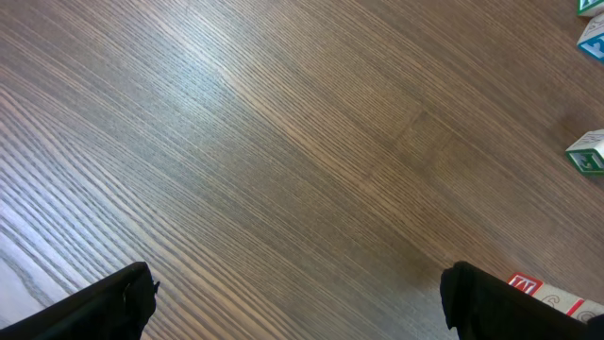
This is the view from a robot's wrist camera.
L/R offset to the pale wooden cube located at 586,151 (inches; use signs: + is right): +10.0
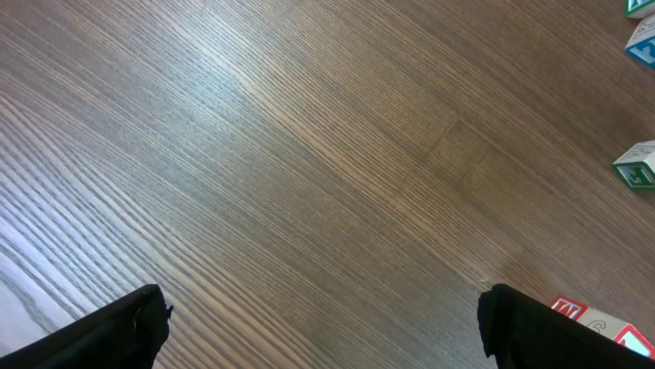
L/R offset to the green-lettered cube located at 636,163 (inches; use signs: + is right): +9.9
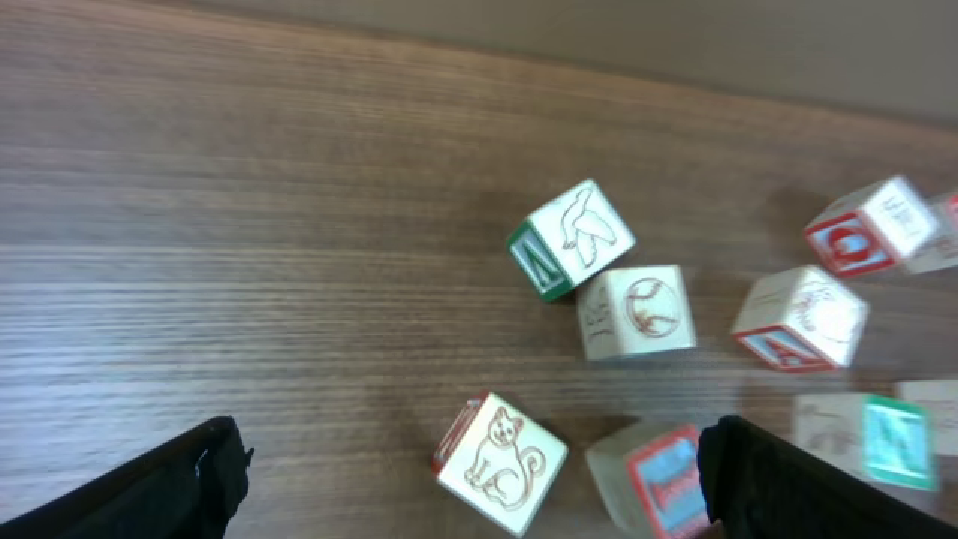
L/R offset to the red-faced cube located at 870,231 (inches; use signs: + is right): +6.6
